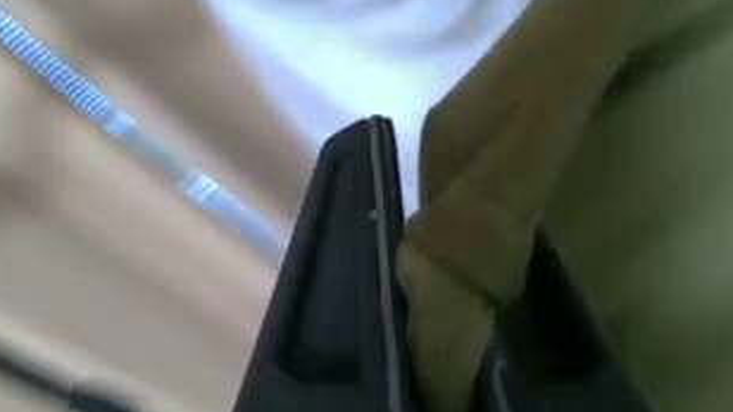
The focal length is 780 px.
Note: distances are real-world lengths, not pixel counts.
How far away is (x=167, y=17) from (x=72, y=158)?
14.3 cm

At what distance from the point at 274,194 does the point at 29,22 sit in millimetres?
281

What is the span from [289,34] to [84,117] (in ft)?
0.781

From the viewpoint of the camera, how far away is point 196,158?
686mm

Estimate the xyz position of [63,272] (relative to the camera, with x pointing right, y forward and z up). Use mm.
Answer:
(-289, 727, -63)

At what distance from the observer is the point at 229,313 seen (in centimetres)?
85.2

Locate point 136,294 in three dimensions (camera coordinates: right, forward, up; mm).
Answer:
(-236, 787, -90)

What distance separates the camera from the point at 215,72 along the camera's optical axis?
2.178 ft

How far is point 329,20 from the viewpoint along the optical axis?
1.480ft

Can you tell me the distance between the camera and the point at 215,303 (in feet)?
2.735

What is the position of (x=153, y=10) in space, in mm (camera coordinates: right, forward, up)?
(-171, 607, 156)

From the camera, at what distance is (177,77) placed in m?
0.643

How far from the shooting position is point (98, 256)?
0.740 metres

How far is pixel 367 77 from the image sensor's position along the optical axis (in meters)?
0.489

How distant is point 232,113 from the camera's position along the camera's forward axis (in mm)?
689
